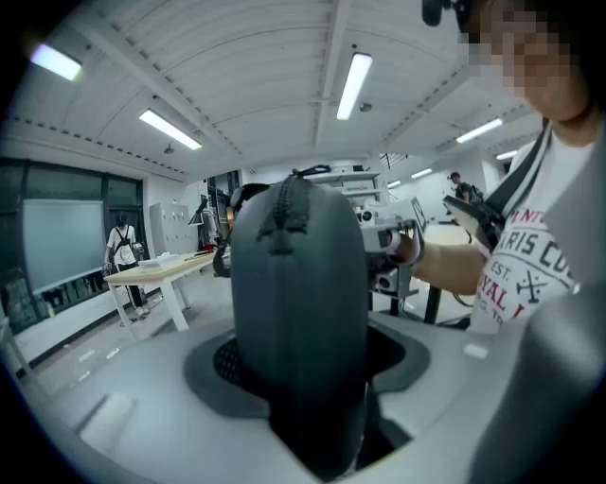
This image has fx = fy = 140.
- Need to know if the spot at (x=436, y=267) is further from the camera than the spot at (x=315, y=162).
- No.
